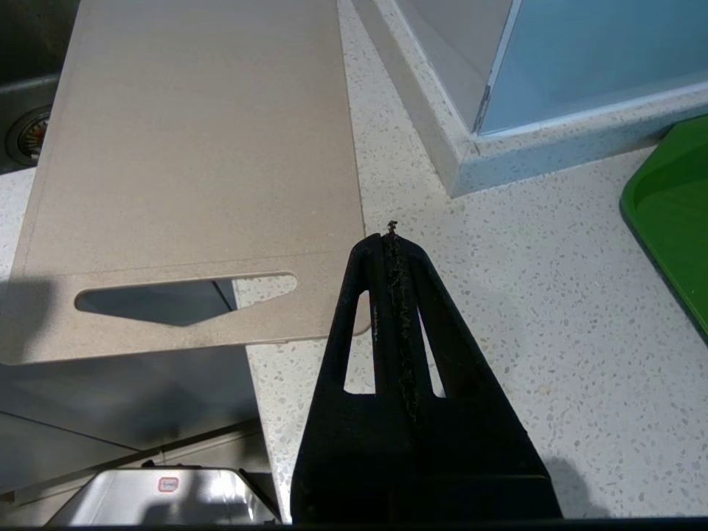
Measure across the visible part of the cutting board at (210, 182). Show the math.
Real size ≈ 24.8 cm
Edges: (35, 182), (357, 182)
Apparent size = 357 − 35 = 322 px
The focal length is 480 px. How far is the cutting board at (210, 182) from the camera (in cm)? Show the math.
Depth = focal length × real size / apparent size = 480 × 24.8 / 322 = 37.0 cm
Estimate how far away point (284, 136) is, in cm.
37.5
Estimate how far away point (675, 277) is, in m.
0.304
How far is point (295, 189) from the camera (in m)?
0.353
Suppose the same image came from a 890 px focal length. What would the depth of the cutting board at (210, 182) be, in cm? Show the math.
Depth = focal length × real size / apparent size = 890 × 24.8 / 322 = 68.5 cm
